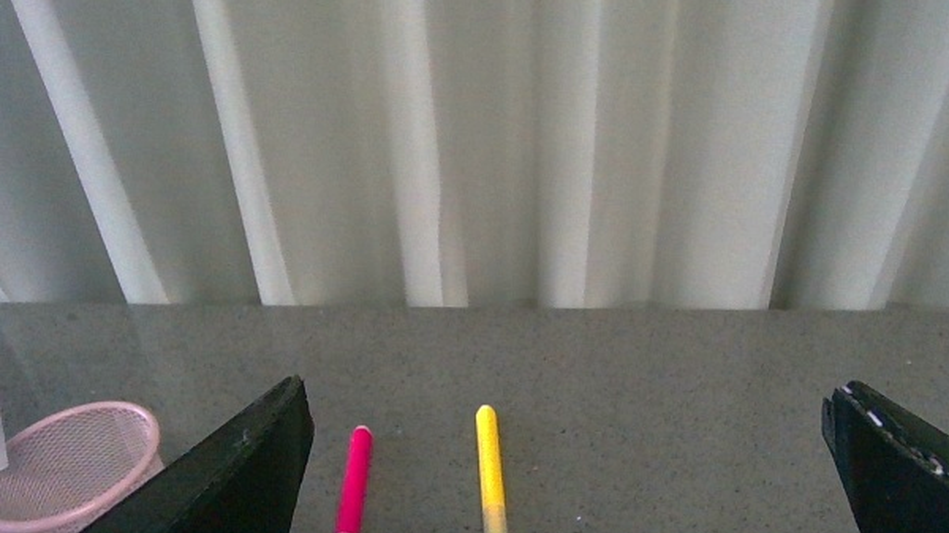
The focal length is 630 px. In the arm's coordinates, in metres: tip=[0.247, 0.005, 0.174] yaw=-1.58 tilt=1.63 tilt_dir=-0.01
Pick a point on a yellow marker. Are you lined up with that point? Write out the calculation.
Yellow marker: at (491, 467)
Where the gripper would land if lowered straight down: below the image
Error right in the image ≈ -0.029 m
Error up in the image ≈ 0.250 m
Image right, in the arm's axes = (cos(yaw), sin(yaw)) = (cos(-1.58), sin(-1.58)) = (-0.009, -1.000)
Image up, in the arm's axes = (-sin(yaw), cos(yaw)) = (1.000, -0.009)
Move = error right × image right + error up × image up = -0.029 × (-0.009, -1.000) + 0.250 × (1.000, -0.009) = (0.250, 0.027) m
New position = tip + move = (0.247, 0.005) + (0.250, 0.027) = (0.497, 0.032) m
Length of the move = √(0.250² + 0.027²) = 0.251 m
Lined up (within 0.02 m)? 0.251 ≥ 0.02, so no
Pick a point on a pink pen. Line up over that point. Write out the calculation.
Pink pen: at (359, 448)
Where the gripper would land if lowered straight down: below the image
Error right in the image ≈ -0.126 m
Error up in the image ≈ 0.270 m
Image right, in the arm's axes = (cos(yaw), sin(yaw)) = (cos(-1.58), sin(-1.58)) = (-0.009, -1.000)
Image up, in the arm's axes = (-sin(yaw), cos(yaw)) = (1.000, -0.009)
Move = error right × image right + error up × image up = -0.126 × (-0.009, -1.000) + 0.270 × (1.000, -0.009) = (0.271, 0.124) m
New position = tip + move = (0.247, 0.005) + (0.271, 0.124) = (0.518, 0.129) m
Length of the move = √(0.271² + 0.124²) = 0.298 m
Lined up before moving (within 0.02 m)? 0.298 ≥ 0.02, so no
